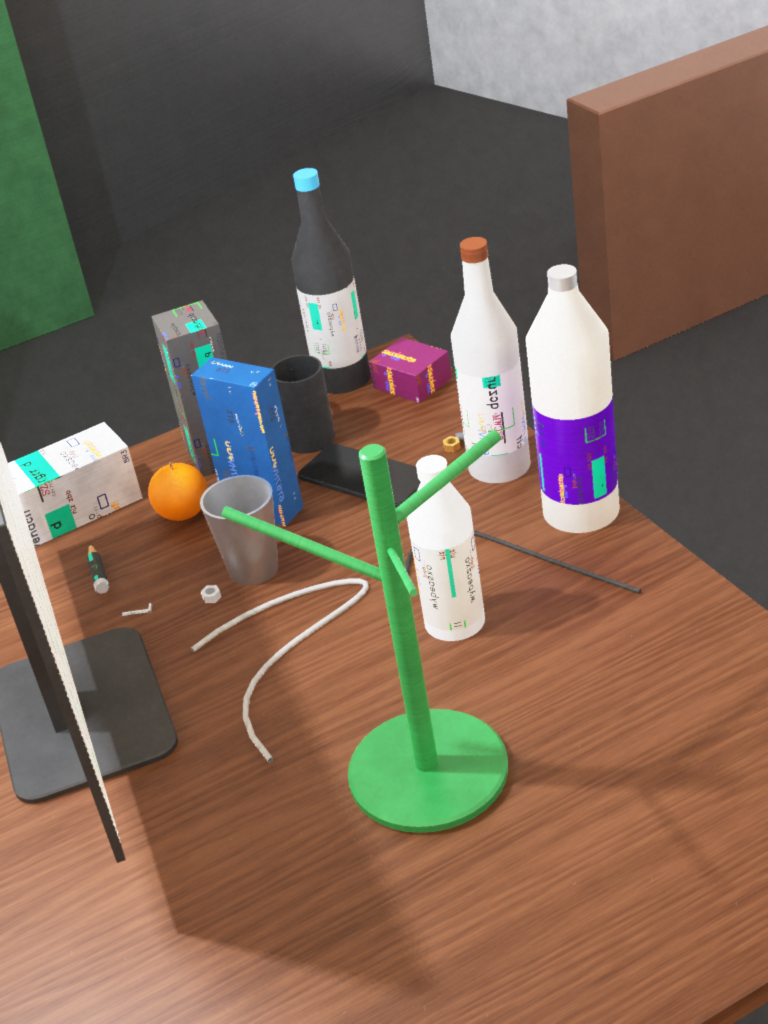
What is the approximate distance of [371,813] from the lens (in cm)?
145.3

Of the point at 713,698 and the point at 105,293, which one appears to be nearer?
the point at 713,698

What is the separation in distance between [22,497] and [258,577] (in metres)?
0.314

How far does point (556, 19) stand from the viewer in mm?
4659

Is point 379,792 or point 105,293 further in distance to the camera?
point 105,293

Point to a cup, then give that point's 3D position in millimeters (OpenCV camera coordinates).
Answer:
[235, 540], at (-165, 32, 1724)

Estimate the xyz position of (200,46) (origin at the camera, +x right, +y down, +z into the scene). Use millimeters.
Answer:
(-533, -1351, 4508)

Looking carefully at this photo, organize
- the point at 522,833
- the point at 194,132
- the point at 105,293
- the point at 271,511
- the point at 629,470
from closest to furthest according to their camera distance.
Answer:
the point at 522,833, the point at 271,511, the point at 629,470, the point at 105,293, the point at 194,132

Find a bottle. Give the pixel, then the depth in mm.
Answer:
(489,372), 1772 mm

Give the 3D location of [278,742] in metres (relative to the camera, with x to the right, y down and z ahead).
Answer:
(-0.106, 0.232, 1.562)

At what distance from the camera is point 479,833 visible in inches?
56.29

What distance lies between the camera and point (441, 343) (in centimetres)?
384.5

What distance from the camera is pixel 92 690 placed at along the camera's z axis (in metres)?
1.650

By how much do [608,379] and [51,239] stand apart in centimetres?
268.6

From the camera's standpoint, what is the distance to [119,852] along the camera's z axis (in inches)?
53.09

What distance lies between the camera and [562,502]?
174.6 centimetres

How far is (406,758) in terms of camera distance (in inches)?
59.04

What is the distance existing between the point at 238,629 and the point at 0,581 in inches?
12.36

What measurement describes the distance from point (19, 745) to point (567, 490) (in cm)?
65.1
